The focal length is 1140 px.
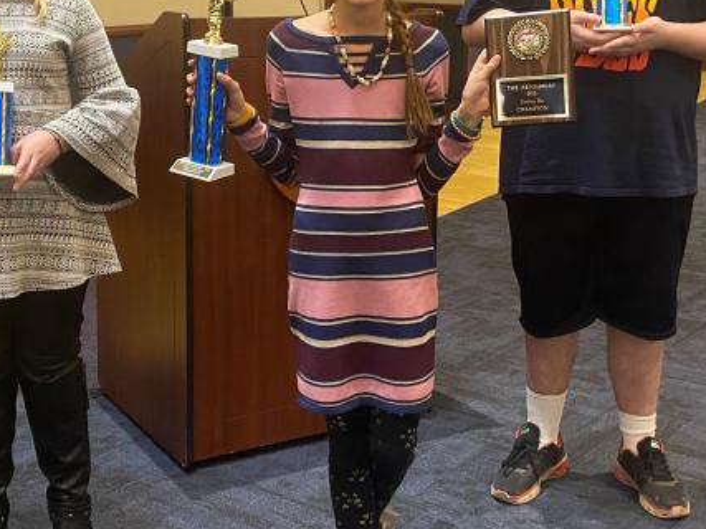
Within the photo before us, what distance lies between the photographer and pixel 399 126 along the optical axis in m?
1.76

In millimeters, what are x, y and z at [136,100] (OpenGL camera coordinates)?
(-402, 306, -2099)

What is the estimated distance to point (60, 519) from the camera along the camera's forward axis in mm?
2300

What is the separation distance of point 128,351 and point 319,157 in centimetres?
140

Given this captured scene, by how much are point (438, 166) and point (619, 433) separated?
4.69 feet

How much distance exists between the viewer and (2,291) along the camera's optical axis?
203 centimetres

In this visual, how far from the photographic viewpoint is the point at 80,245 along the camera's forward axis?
6.91ft

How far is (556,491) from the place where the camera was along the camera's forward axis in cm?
265

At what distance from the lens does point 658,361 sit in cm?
254

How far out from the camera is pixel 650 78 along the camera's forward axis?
222 cm

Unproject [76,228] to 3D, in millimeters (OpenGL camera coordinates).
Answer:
(-509, 67, -2102)

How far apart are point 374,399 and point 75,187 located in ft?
2.26

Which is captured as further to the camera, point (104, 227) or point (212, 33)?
point (104, 227)

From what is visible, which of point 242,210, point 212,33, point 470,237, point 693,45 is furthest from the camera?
point 470,237

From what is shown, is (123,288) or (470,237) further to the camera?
(470,237)

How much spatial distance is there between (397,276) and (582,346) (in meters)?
2.04

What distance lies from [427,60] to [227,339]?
3.67ft

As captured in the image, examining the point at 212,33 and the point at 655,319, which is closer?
the point at 212,33

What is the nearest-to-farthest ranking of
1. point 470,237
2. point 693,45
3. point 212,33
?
point 212,33 < point 693,45 < point 470,237

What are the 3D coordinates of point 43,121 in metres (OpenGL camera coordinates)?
(-0.55, 0.26, -2.03)

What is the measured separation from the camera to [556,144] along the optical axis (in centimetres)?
227

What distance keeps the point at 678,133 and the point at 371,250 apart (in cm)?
84

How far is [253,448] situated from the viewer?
2.82 m
